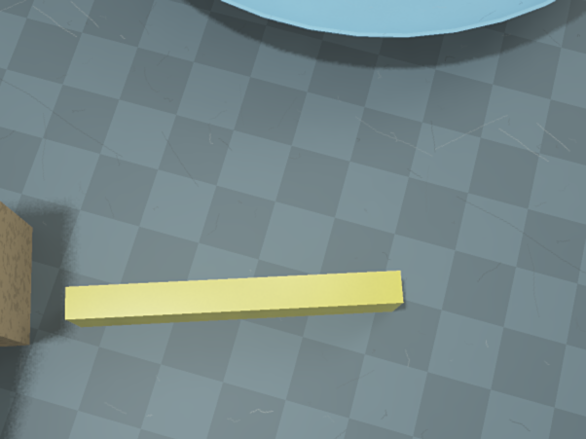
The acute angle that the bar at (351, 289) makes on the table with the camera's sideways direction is 3°.
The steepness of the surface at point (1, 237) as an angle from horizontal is 90°.
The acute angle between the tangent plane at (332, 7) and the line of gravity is 60°.
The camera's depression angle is 75°.
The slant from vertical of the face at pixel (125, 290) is 90°.
